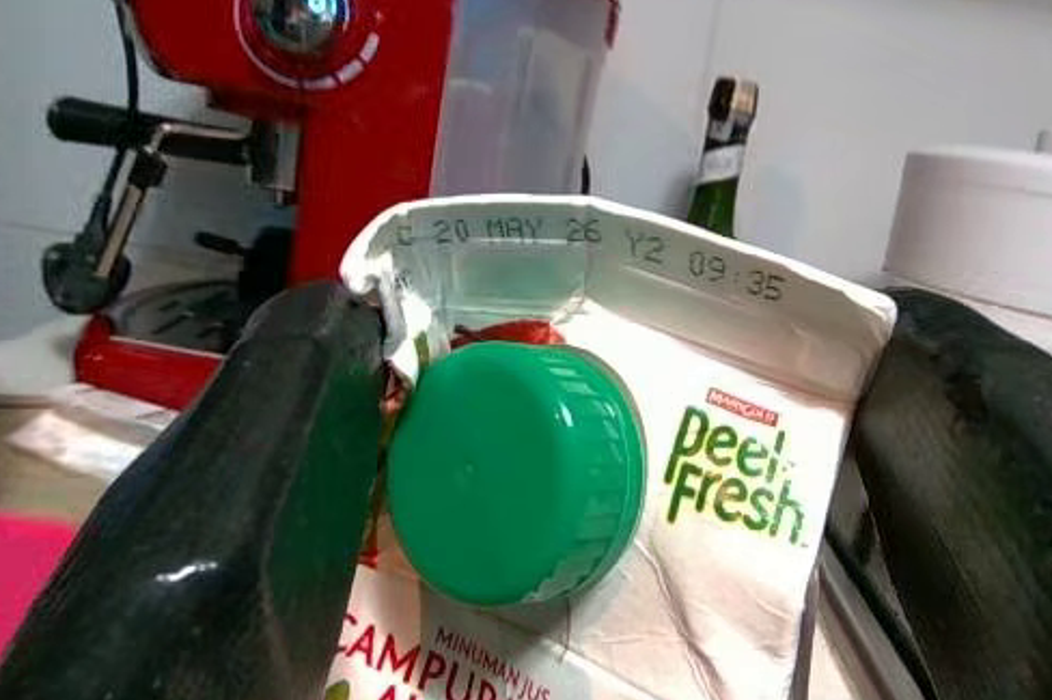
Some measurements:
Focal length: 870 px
<question>How wide do my fingers need to spread to hold the green cap at (x=514, y=470), in m?</question>
<answer>0.027 m</answer>
<question>What's the as-the-crow-flies distance from the Peel Fresh juice carton at (x=721, y=453) to the green cap at (x=514, y=470), in m?</question>
<answer>0.024 m</answer>
